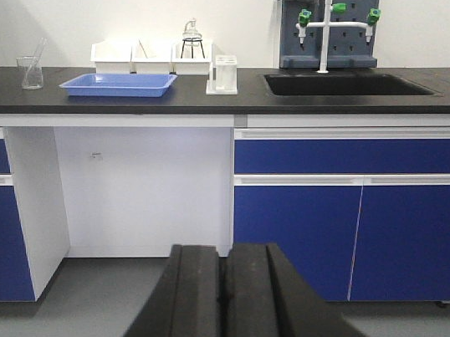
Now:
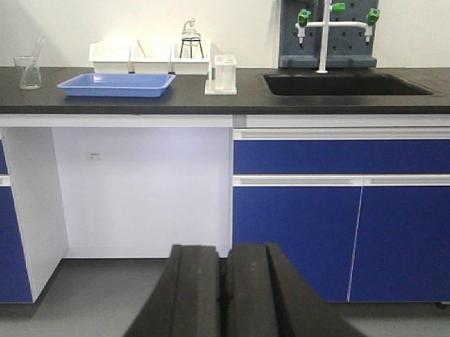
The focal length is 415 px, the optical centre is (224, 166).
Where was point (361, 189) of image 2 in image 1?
[362, 188]
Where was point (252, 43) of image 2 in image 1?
[253, 43]
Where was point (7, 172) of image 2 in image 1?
[9, 171]
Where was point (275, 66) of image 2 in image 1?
[276, 66]
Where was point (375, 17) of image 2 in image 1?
[376, 17]
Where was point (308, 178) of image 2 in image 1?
[308, 178]
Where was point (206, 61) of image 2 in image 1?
[207, 61]
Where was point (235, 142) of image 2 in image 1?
[236, 142]
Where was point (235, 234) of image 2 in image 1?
[236, 233]
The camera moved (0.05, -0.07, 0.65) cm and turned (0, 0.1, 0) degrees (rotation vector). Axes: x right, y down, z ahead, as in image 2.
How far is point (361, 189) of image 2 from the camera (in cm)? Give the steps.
Same point in image 1: (362, 188)
Lens distortion: small
With the camera's turn undone = (362, 188) rotated by (0, -0.1, 0) degrees = (361, 188)
Shift in y = 188 - 189 = -1 px, too small to triangulate
Depth by eye ≈ 126.1 cm
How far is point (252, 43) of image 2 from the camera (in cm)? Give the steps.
Same point in image 1: (253, 43)
Lens distortion: small
With the camera's turn undone = (253, 43) rotated by (0, -0.1, 0) degrees = (252, 43)
Shift in x = 252 - 252 = 0 px, too small to triangulate
Depth by eye ≈ 181.3 cm
